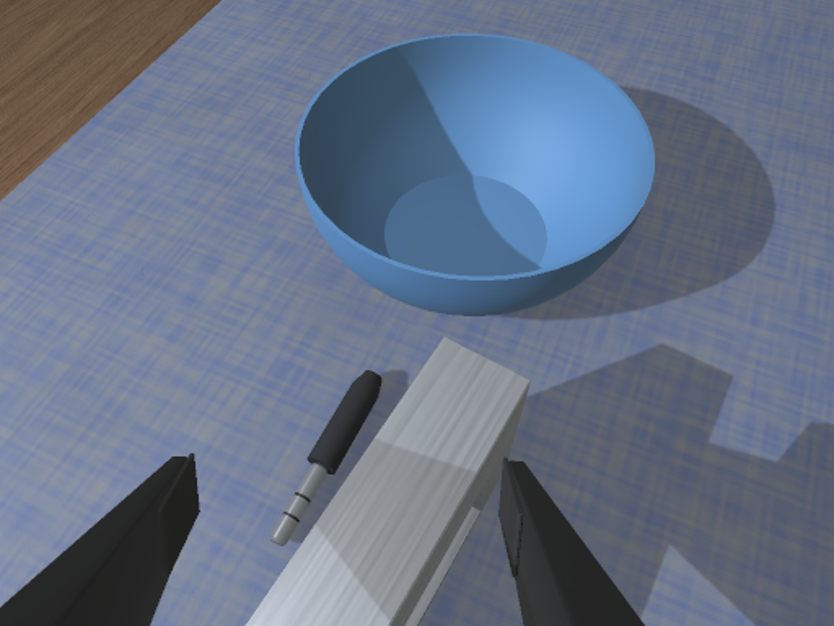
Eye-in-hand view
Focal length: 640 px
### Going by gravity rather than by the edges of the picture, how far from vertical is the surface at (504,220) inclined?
About 90 degrees

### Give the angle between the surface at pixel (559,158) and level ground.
About 50 degrees

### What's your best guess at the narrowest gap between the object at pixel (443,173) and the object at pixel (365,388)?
About 0.029 m

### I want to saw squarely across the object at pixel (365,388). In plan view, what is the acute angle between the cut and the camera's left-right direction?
About 26 degrees

